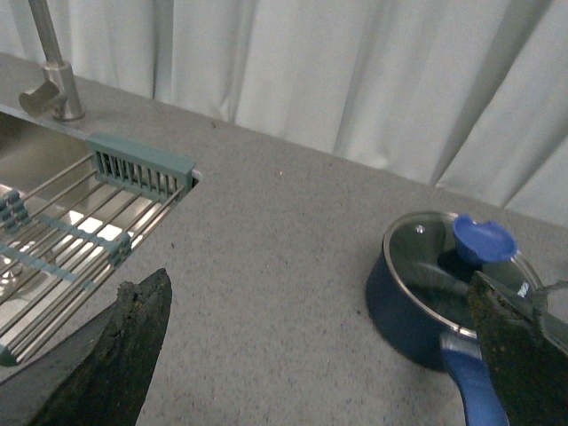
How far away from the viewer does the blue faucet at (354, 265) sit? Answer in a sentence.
No blue faucet in view, so I can't say.

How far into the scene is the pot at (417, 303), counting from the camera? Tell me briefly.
About 32.5 centimetres.

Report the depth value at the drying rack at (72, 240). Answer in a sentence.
It's about 52.3 centimetres away.

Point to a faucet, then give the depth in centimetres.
(52, 67), 58.7 centimetres

